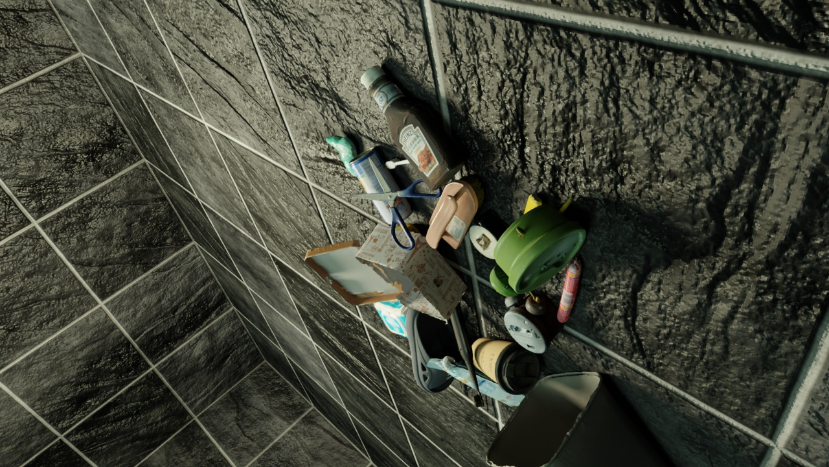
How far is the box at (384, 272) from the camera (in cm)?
110.4
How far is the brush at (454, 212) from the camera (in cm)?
89.6
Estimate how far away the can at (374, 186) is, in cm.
104.0
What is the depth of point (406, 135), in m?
0.837
